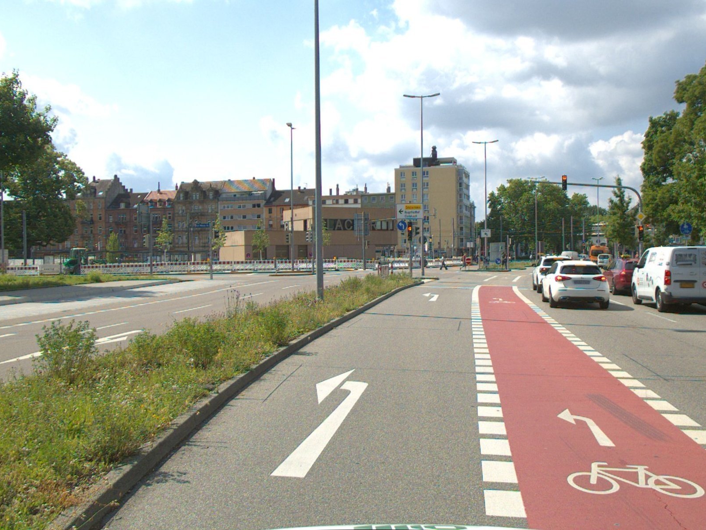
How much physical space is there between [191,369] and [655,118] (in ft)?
260

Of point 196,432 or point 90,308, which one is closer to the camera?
point 196,432

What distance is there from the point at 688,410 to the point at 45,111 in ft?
116

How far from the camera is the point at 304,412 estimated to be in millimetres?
7109

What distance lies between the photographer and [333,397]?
7785mm

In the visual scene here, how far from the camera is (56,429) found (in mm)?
5466

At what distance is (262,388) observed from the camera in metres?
8.29

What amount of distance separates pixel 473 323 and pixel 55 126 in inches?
1090

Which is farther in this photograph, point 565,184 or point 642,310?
point 565,184

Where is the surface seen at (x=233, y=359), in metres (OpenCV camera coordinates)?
(-1.54, 1.16, 9.22)

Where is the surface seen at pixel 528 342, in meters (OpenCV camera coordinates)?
(3.28, 1.37, 13.23)

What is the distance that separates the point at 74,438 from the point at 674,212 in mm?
27689

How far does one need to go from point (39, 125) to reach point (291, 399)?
3233 cm

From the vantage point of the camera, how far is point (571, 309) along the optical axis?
69.9 feet

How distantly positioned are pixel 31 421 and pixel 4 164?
31.5m

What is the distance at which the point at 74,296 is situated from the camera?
29973mm

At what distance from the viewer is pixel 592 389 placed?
28.0 feet

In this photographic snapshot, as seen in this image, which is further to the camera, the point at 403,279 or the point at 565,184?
the point at 565,184

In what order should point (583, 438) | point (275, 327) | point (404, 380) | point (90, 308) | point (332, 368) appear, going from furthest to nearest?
1. point (90, 308)
2. point (275, 327)
3. point (332, 368)
4. point (404, 380)
5. point (583, 438)

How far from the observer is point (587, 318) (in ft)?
59.4

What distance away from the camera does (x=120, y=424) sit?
5.11m

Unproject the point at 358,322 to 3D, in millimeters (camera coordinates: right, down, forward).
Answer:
(127, 1275, 16727)

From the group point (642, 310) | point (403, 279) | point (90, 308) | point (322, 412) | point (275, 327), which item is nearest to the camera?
point (322, 412)
